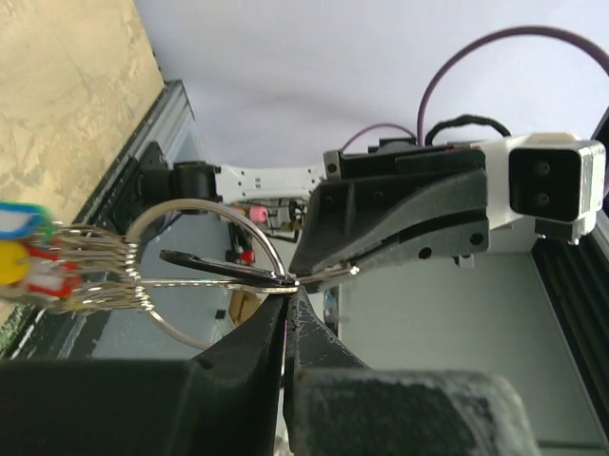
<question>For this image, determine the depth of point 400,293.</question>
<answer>Around 3.321 m.</answer>
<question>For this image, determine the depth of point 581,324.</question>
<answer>Around 2.881 m.</answer>
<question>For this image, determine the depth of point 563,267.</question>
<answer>Around 3.026 m.</answer>
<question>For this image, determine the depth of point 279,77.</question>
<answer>Around 0.779 m.</answer>
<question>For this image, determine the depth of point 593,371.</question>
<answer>Around 2.710 m.</answer>
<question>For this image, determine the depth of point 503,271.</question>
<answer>Around 3.416 m.</answer>
